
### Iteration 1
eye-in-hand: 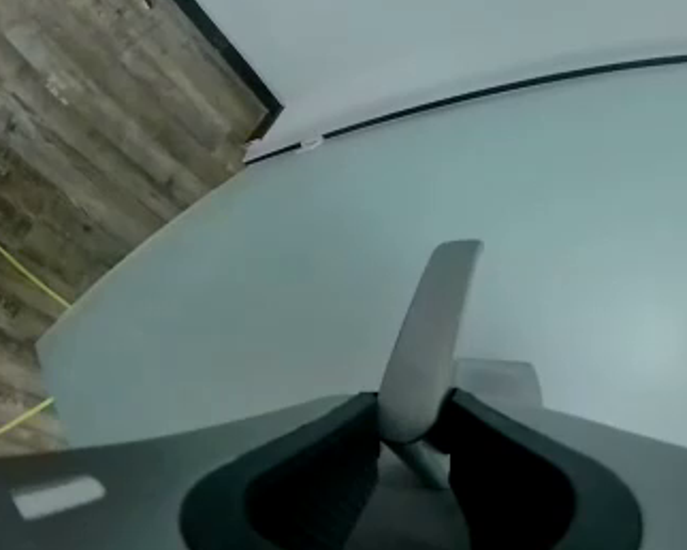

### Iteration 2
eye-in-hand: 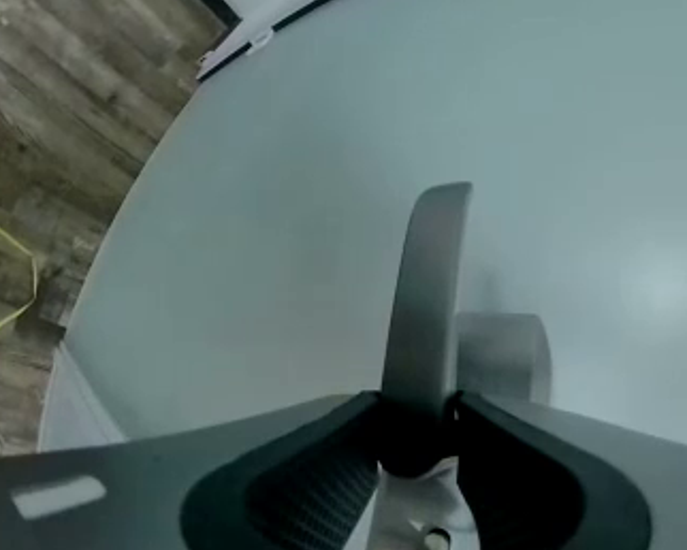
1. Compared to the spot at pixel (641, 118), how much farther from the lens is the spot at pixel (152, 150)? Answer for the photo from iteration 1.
Looks like 500 mm.
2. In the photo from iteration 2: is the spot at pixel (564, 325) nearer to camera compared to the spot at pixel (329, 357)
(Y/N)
Y
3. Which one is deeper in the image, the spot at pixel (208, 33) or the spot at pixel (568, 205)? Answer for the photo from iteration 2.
That would be the spot at pixel (208, 33).
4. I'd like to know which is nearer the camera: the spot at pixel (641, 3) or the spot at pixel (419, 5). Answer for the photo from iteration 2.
The spot at pixel (641, 3) is closer.
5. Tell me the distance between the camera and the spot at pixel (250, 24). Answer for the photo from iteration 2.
Depth: 787 mm.
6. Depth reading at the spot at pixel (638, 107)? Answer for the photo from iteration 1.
Approximately 377 mm.
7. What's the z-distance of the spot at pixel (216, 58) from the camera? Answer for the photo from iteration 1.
Approximately 933 mm.
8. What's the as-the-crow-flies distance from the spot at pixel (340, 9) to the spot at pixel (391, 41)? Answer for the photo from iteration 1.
roughly 169 mm
